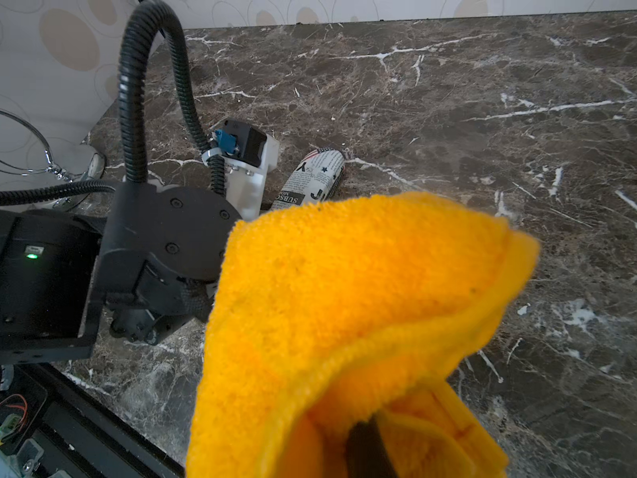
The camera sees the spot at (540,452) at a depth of 8.5 inches.
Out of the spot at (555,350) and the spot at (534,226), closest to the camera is the spot at (555,350).
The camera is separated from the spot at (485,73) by 15.4 inches.
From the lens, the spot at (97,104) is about 26.0 inches away.
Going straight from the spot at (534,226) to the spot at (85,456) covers 22.3 inches.
